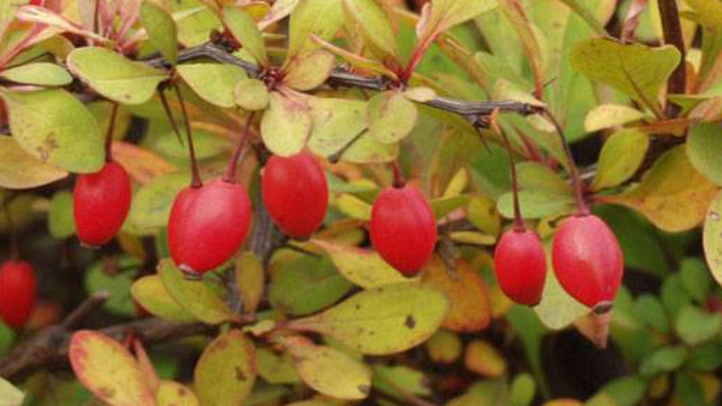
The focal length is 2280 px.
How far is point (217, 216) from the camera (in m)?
0.24
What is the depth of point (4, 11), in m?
0.25
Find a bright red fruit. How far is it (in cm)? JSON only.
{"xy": [207, 224], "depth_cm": 23.9}
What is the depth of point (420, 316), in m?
0.26
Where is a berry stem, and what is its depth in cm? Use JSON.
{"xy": [189, 140], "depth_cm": 24.8}
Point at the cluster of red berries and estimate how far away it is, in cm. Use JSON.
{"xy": [568, 258], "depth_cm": 23.7}
